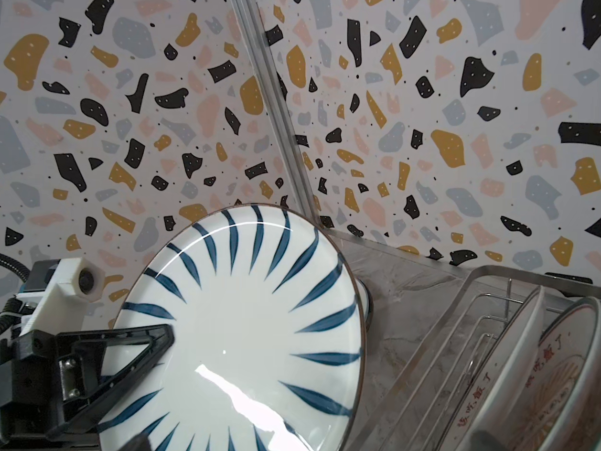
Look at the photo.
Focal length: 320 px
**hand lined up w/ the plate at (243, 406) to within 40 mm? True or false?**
false

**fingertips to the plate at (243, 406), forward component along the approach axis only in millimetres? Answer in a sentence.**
The plate at (243, 406) lies ahead of the gripper tips, along the gripper axis, by 81 mm.

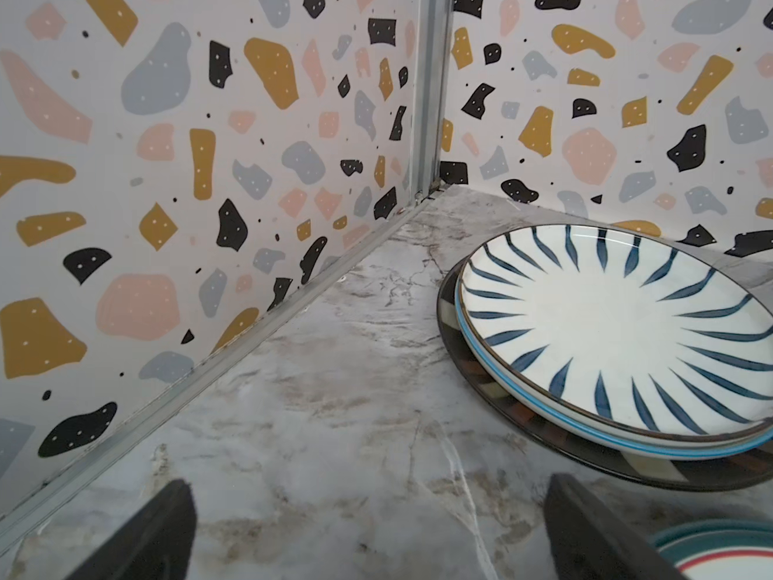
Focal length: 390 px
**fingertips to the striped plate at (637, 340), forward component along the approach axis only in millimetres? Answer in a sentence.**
The striped plate at (637, 340) lies ahead of the gripper tips, along the gripper axis, by 154 mm.

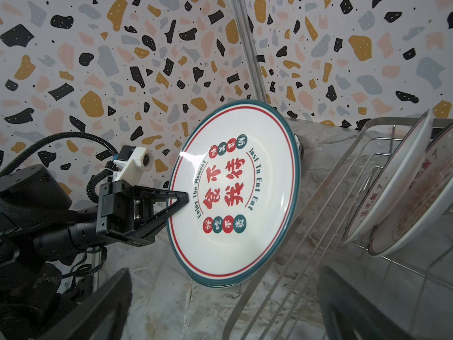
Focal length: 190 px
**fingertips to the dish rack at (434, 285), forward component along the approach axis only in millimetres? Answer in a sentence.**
The dish rack lies ahead of the gripper tips, along the gripper axis, by 84 mm.

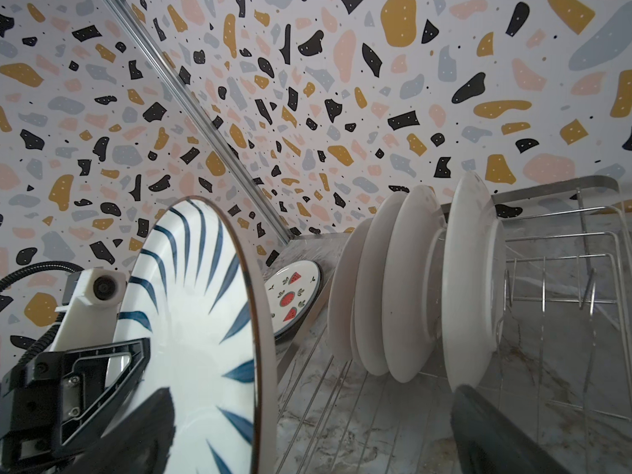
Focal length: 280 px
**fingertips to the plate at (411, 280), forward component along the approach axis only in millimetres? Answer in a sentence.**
The plate at (411, 280) lies ahead of the gripper tips, along the gripper axis, by 140 mm.

